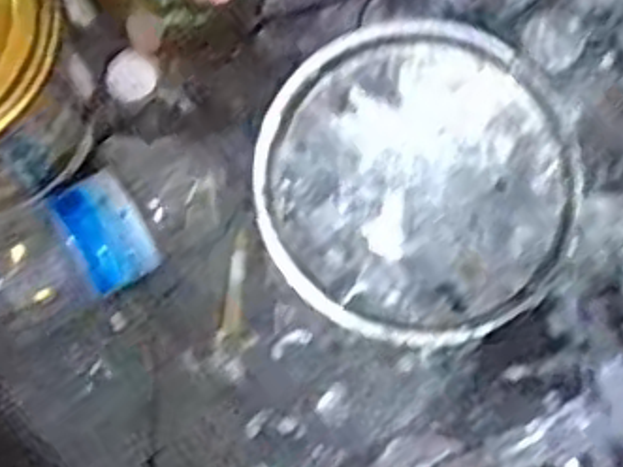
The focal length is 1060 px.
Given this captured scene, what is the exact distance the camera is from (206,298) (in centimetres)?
71.9

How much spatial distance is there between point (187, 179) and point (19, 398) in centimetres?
17.9

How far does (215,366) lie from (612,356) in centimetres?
25.5

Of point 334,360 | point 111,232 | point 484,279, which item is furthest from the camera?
point 334,360

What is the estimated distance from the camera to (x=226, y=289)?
724mm

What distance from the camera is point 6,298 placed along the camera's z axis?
0.691 metres

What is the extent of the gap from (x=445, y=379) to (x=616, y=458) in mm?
127

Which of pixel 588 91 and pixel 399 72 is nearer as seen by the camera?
pixel 399 72

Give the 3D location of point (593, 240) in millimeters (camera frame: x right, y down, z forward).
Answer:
(192, 4, 729)

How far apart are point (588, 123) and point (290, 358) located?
0.878ft

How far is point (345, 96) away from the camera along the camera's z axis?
537mm

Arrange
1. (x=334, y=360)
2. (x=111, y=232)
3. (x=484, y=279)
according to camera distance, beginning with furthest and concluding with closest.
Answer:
(x=334, y=360)
(x=111, y=232)
(x=484, y=279)

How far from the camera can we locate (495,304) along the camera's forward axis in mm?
520

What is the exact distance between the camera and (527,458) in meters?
0.652

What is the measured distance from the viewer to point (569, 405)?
650 mm

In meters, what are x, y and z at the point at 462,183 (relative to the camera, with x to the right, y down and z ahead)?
(0.076, -0.025, 0.535)

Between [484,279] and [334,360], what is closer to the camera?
[484,279]

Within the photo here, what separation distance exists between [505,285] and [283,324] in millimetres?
240

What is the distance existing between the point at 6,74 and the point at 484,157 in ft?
0.812

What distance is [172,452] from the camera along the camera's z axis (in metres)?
0.701

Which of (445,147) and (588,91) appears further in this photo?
(588,91)

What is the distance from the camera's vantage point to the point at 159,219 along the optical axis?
697 mm

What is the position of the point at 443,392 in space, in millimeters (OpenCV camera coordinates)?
(88, 105, 720)
